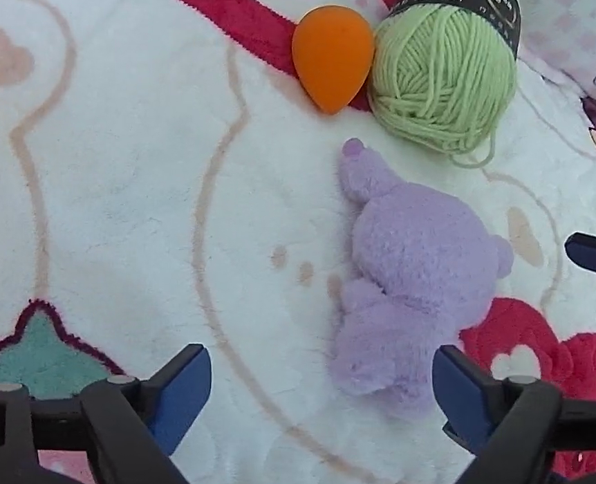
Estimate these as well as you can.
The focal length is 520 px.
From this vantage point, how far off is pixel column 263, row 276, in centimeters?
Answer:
21 cm
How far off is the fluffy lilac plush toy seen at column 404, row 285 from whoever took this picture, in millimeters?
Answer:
206 mm
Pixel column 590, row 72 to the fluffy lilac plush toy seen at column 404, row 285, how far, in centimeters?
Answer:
28 cm
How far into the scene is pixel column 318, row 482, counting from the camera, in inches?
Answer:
7 in
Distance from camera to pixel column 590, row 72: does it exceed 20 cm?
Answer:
Yep
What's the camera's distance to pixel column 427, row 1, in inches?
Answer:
9 in
